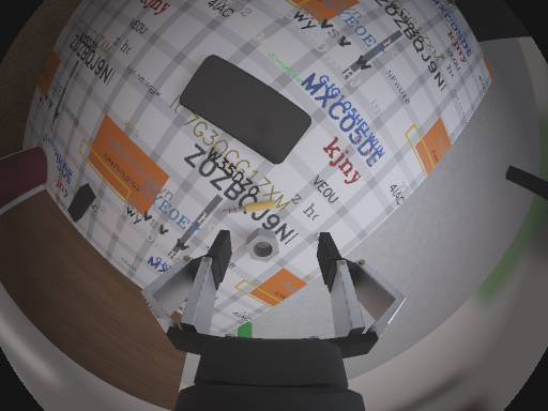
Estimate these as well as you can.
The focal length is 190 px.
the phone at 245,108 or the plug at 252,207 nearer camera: phone
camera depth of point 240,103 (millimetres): 183
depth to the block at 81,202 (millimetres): 198
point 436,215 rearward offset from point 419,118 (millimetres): 929
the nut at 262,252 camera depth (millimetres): 257
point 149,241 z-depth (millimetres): 253
